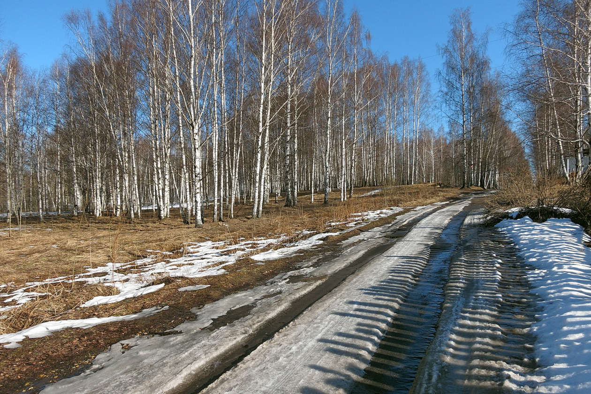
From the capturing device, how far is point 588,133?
10102 millimetres

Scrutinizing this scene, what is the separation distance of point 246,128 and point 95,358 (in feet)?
92.6

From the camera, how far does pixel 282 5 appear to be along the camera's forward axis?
43.9 ft

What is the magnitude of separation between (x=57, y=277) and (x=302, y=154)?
33.4 meters

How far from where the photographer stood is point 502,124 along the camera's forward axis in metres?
30.6

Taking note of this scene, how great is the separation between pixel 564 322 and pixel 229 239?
769 cm

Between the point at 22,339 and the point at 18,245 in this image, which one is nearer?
the point at 22,339

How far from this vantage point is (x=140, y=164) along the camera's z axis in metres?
34.9

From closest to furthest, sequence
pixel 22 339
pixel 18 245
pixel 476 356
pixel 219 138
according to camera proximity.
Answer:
1. pixel 476 356
2. pixel 22 339
3. pixel 18 245
4. pixel 219 138

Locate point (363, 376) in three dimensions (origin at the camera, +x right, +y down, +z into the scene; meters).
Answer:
(0.60, 1.60, 2.64)

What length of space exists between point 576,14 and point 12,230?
24.5 m

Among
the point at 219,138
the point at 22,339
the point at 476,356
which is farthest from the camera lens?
the point at 219,138

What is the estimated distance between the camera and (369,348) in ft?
10.1

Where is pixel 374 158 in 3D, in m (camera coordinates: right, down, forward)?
(10.18, -4.96, 38.56)

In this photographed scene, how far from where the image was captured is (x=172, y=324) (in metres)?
3.79

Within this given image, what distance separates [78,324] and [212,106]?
13.1 metres

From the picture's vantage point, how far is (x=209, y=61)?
15078mm

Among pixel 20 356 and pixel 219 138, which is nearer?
pixel 20 356

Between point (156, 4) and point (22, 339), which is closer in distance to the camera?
point (22, 339)

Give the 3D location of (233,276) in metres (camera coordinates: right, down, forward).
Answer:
(-1.20, 1.53, 5.73)

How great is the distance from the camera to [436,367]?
2719mm

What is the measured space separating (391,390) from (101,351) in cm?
295

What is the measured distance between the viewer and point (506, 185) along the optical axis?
39.4ft
